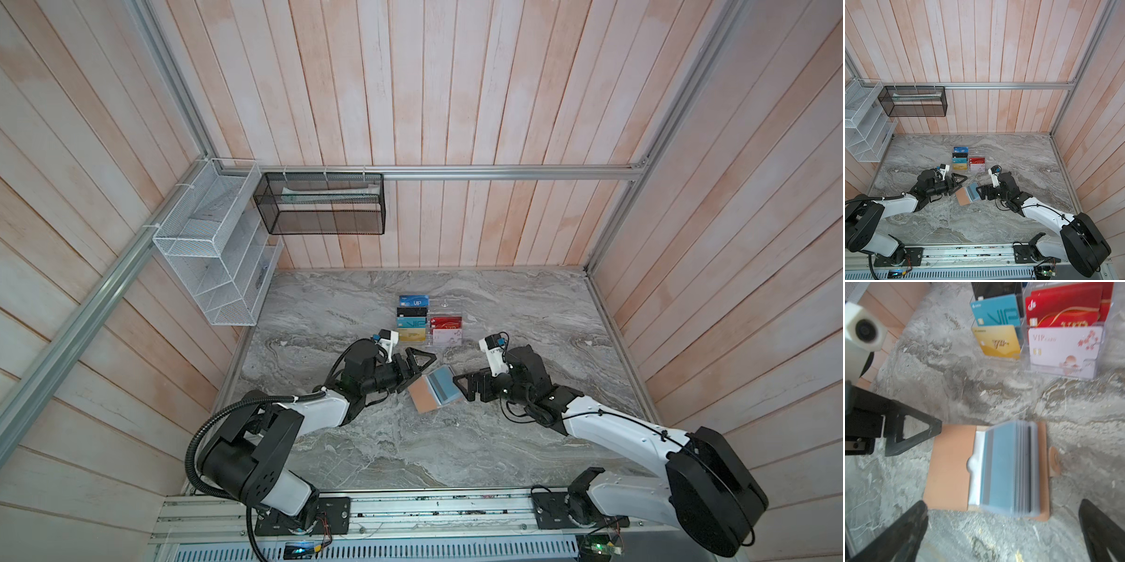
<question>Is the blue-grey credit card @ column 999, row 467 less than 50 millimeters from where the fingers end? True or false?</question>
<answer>False</answer>
